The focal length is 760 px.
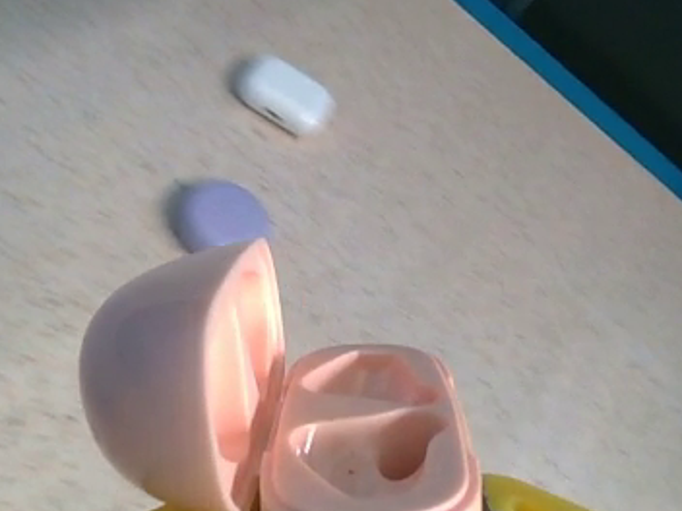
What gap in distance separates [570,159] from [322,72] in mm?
229

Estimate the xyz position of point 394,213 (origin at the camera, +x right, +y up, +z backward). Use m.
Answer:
(0.035, 0.027, -0.485)

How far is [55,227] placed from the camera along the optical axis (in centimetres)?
36.9

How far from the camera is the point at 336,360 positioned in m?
0.092

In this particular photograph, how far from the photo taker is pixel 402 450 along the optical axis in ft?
0.263

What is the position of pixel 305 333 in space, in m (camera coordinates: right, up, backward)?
(-0.019, -0.041, -0.400)

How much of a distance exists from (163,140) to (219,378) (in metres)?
0.385

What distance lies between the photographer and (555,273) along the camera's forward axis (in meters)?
0.525

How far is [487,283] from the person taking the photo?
487 mm

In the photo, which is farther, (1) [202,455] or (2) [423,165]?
(2) [423,165]

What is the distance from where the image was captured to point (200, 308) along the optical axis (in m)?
0.066

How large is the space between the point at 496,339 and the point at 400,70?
23.5 centimetres

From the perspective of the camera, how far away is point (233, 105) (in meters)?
0.475

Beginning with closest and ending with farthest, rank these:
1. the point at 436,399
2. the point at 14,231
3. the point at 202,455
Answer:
the point at 202,455
the point at 436,399
the point at 14,231

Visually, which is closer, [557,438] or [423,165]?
[557,438]

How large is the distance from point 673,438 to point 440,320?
17.8 centimetres

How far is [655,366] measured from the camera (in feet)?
1.699
